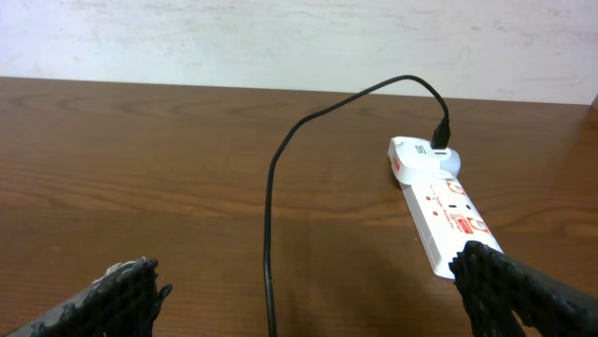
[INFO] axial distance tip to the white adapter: 16.8 cm
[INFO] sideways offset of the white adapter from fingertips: right by 14.1 cm
